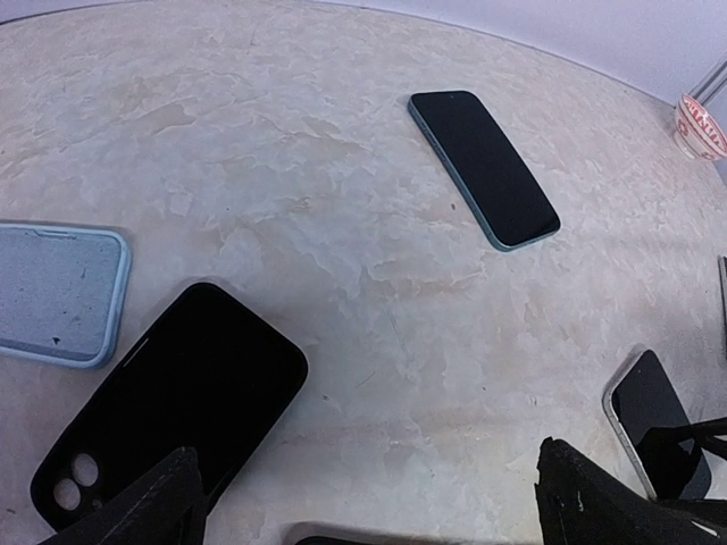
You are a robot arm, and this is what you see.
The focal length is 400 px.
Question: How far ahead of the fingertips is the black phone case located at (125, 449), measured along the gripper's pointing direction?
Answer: 39 mm

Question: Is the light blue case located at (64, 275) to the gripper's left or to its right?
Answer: left

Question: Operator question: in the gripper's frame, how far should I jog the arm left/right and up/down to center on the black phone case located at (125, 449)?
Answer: left: 113 mm / down: 54 mm

